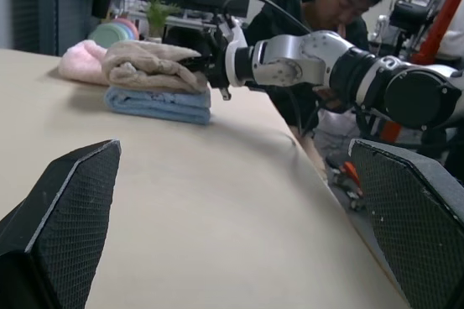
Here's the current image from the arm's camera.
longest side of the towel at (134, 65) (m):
0.12
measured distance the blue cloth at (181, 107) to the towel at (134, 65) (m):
0.09
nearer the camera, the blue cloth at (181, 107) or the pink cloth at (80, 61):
blue cloth
